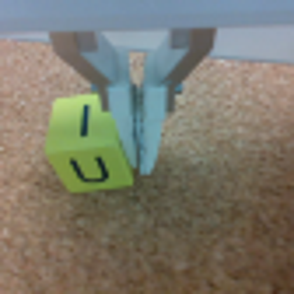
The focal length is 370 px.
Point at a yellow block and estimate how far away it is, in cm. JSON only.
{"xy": [85, 148], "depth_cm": 15.6}
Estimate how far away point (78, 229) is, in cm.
17.7
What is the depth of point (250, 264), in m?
0.161
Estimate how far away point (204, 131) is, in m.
0.209
